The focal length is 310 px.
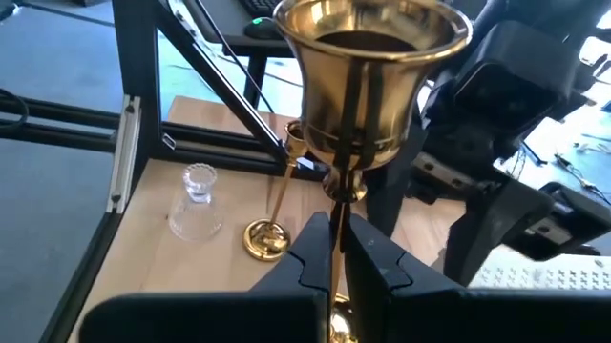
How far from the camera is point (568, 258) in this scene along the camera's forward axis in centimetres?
33.1

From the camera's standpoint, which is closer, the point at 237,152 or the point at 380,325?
the point at 380,325

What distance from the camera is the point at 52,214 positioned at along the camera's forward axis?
1172 mm

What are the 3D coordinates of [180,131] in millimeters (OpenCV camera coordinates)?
(-216, -66, 509)

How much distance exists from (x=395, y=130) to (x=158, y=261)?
0.372 metres

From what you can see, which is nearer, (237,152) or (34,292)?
(34,292)

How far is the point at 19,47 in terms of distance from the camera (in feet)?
6.239

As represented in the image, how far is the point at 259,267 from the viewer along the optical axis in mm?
398

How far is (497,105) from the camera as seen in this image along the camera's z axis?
0.589 ft

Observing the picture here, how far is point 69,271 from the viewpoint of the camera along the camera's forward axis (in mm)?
340

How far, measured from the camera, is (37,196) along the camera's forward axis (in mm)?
1201

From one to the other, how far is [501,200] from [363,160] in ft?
0.431

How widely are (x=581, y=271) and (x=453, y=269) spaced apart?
271 mm

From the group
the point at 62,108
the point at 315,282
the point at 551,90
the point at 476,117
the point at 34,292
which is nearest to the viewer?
the point at 315,282

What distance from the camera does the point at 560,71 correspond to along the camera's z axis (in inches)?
6.26

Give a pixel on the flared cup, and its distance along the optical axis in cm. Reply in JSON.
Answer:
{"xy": [370, 67], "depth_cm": 6.7}

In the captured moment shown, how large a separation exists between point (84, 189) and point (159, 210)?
1.147m

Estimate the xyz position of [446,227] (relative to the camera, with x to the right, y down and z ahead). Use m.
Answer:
(0.244, 0.100, 0.555)
